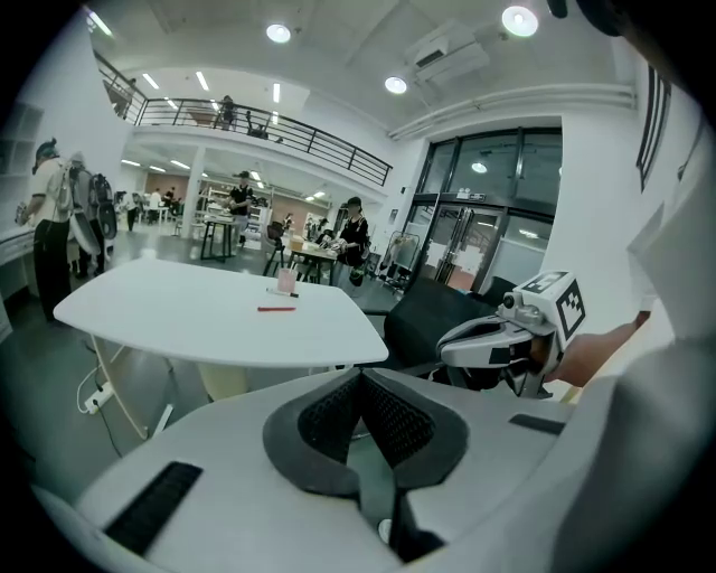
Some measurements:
Operator: Compared with the spot at pixel (224, 184), is the spot at pixel (223, 157) farther from the camera? Return a boolean.
Robot: false
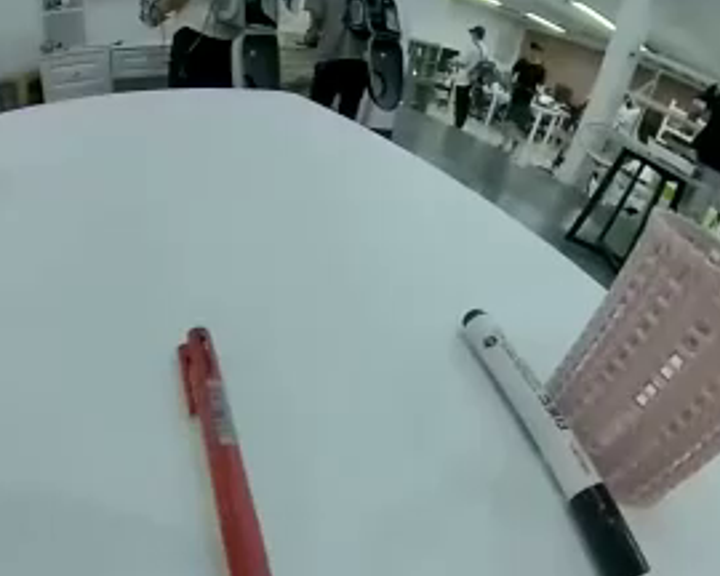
Operator: Compared with the spot at pixel (468, 294), is the spot at pixel (454, 217) farther from the camera? Return a boolean.
Robot: true
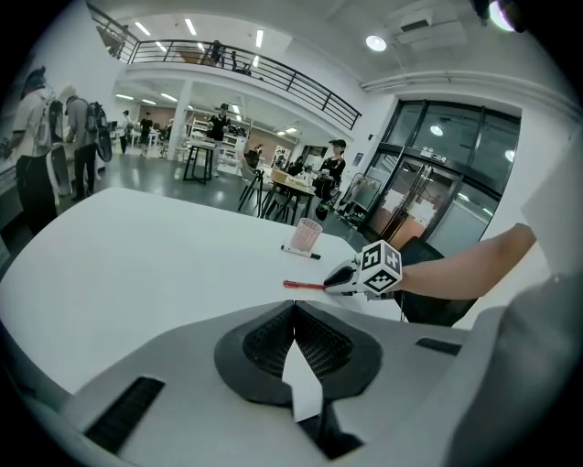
Operator: Compared with the spot at pixel (393, 213), is the spot at pixel (268, 187) farther from the camera? Return a boolean.
Robot: false
